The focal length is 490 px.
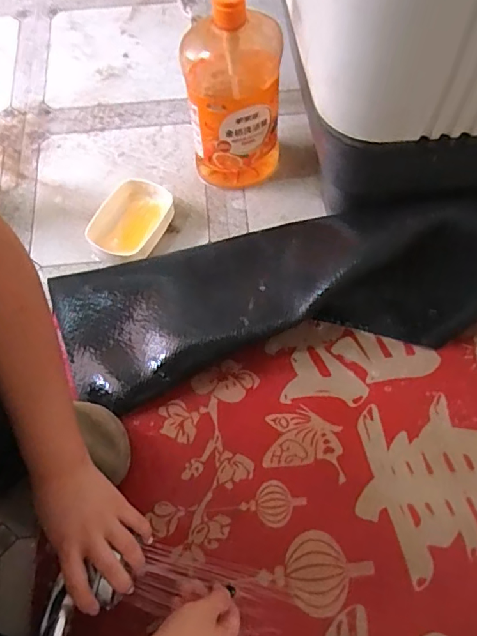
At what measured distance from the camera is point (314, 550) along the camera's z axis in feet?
1.595

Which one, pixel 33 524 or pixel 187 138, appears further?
pixel 187 138

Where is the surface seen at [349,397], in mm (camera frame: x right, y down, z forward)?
(131, 96, 570)

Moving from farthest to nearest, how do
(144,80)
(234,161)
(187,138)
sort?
(144,80) > (187,138) > (234,161)

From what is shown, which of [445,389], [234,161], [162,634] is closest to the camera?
[162,634]

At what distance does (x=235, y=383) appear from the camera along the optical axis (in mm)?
586

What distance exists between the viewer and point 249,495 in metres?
0.519

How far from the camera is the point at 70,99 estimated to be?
860mm

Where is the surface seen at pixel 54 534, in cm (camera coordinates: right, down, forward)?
(-16.2, 19.1, 41.0)

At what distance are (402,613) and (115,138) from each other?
0.755 m

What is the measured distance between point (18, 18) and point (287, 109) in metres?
0.528

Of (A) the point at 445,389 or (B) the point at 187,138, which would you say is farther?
(B) the point at 187,138

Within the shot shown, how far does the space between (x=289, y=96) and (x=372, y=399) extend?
52.1 cm

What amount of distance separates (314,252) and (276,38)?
0.253 meters

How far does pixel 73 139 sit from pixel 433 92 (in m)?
0.522

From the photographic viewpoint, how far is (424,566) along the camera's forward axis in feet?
1.555

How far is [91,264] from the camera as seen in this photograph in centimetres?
69.0

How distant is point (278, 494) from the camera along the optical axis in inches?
20.36

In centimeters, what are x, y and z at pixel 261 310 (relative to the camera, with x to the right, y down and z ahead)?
(2.8, -0.7, 58.2)

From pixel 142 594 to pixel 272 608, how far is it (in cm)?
12.9

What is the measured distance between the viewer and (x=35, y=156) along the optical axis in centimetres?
79.5

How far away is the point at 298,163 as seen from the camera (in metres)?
0.774

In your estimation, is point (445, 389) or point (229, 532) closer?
point (229, 532)
